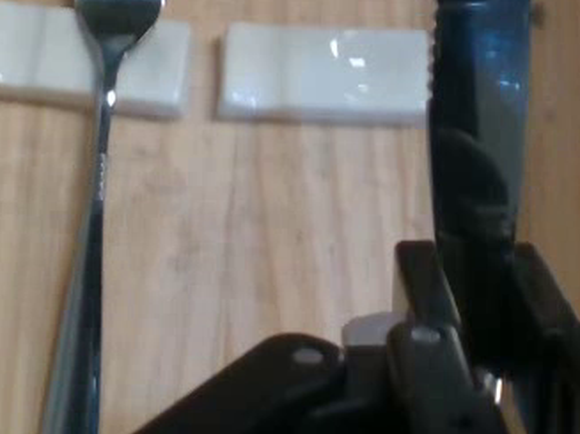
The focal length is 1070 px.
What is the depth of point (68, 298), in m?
0.371
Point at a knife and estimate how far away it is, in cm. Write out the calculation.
Location: (479, 54)
Edges: (435, 29), (529, 33)
Apparent span = √((529 - 435)² + (33 - 29)²) = 94 px
True span ≈ 1.5 cm
Depth = focal length · true span / apparent span = 1070 · 1.5 / 94 = 17.1 cm
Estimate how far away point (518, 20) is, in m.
0.177
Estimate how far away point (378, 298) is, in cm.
38.1
